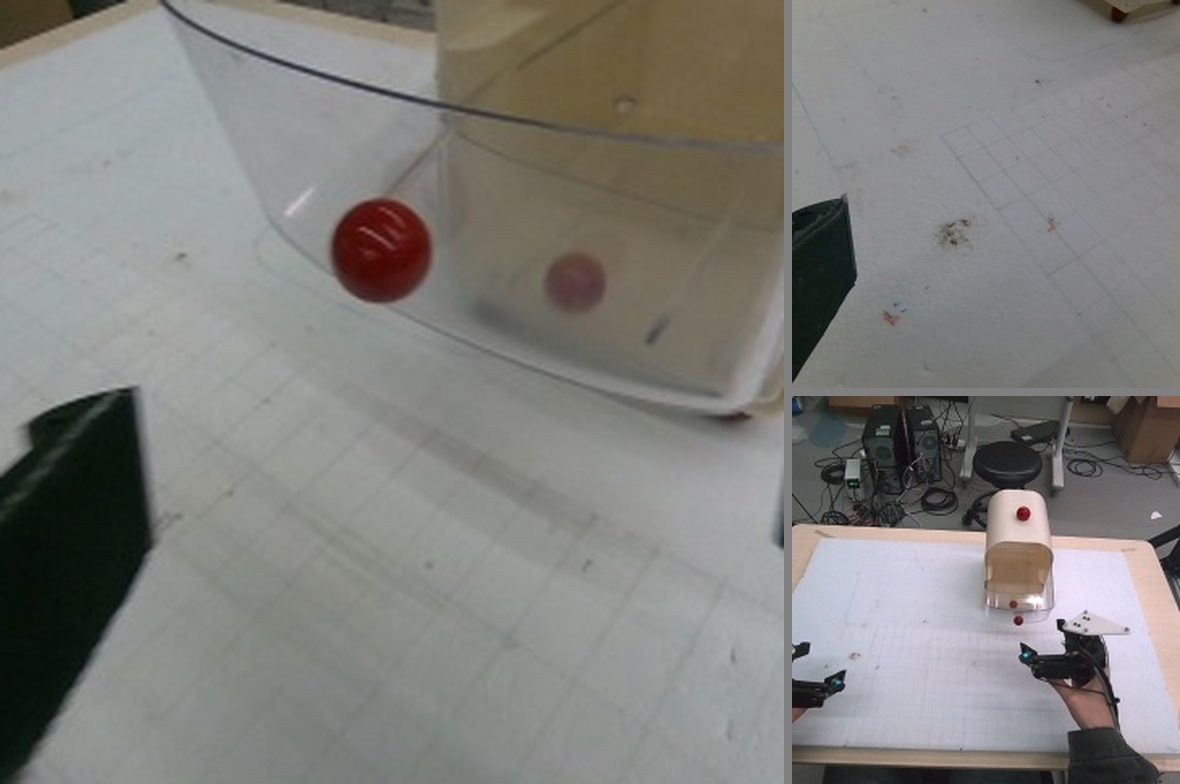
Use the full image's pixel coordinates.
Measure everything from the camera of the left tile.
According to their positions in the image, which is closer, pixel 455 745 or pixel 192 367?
pixel 455 745

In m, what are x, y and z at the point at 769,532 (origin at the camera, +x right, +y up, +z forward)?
(0.107, -0.040, 0.204)

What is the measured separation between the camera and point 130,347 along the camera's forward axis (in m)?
0.281

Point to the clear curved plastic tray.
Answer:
(548, 244)

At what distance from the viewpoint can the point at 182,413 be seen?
25.3 centimetres

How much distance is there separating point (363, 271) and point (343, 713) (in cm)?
11.5

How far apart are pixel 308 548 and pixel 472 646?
56 millimetres

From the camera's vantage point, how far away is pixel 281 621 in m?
0.195

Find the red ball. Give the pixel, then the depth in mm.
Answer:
(380, 248), 117 mm

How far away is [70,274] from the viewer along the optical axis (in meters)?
0.320

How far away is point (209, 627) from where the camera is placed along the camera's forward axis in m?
0.195

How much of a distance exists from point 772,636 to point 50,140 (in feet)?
1.439

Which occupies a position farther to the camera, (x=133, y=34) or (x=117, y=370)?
(x=133, y=34)

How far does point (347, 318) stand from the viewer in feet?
0.932

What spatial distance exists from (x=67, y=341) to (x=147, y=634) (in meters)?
0.142

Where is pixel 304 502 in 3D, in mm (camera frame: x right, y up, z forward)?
(-27, -34, 222)

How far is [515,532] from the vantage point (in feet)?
0.687

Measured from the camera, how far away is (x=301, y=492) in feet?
0.738

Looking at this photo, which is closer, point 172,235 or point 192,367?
point 192,367
